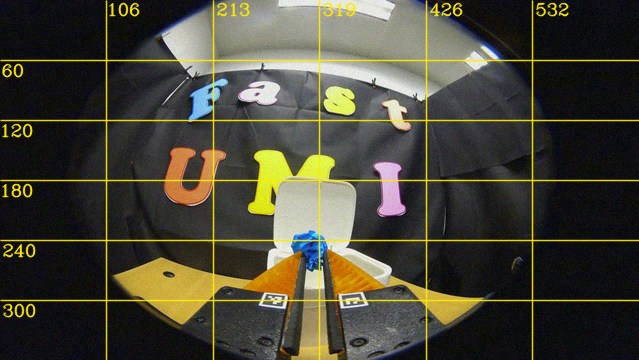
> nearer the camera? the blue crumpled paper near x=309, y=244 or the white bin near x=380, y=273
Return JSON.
{"estimate": "blue crumpled paper"}
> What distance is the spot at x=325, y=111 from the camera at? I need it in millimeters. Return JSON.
{"estimate_mm": 723}
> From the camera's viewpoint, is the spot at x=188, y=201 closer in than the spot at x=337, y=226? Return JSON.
{"estimate": false}
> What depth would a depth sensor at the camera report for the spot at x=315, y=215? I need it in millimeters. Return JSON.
{"estimate_mm": 339}
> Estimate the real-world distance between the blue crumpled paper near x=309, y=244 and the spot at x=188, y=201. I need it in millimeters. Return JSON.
{"estimate_mm": 599}
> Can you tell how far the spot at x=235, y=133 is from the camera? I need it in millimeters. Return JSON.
{"estimate_mm": 596}
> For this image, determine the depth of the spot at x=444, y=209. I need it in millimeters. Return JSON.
{"estimate_mm": 651}
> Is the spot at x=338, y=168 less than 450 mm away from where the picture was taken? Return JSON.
{"estimate": false}
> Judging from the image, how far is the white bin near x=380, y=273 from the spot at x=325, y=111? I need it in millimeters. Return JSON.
{"estimate_mm": 773}
